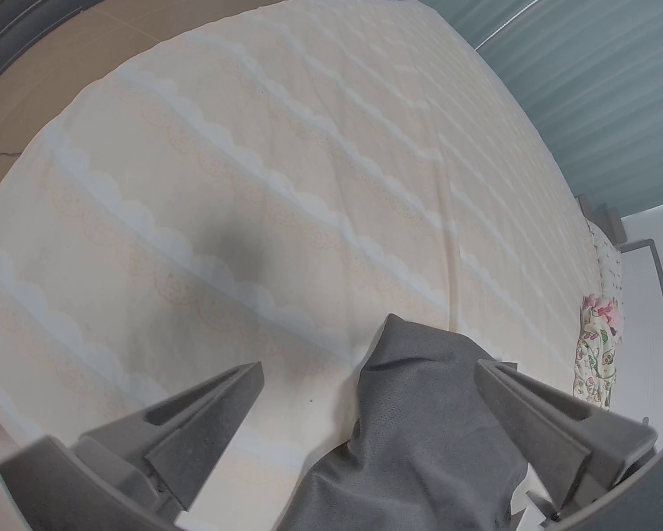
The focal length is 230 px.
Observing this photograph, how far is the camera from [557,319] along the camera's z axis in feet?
1.119

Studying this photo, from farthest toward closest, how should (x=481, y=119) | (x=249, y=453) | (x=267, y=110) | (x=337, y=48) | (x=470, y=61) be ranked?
(x=470, y=61) → (x=481, y=119) → (x=337, y=48) → (x=267, y=110) → (x=249, y=453)

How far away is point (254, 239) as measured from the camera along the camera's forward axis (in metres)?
0.143

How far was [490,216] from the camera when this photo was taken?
0.272m

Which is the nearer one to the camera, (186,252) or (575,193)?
(186,252)

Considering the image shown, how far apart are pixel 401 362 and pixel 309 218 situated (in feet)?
0.396

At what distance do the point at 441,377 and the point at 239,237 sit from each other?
0.576 ft

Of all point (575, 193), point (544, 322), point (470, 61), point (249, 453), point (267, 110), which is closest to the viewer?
point (249, 453)

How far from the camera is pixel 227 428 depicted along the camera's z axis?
0.227ft

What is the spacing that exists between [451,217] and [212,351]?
243mm

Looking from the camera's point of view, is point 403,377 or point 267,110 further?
point 267,110

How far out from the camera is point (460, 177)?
0.259m

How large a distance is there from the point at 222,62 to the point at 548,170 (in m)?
1.032

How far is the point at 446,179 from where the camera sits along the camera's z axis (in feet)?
0.774

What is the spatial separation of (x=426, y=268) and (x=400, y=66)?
12.47 inches

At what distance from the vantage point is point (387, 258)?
182 mm

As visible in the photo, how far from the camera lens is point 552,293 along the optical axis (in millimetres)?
348

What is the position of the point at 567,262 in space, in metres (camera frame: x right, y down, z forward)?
(0.667, 0.000, 0.454)

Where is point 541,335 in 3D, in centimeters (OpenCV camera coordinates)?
(35.2, 12.7, 28.9)

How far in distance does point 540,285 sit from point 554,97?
1.373m

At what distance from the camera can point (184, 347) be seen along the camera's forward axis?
113mm

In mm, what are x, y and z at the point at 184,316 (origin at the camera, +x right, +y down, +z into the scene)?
(-81, 28, 117)

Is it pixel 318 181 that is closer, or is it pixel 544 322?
pixel 318 181
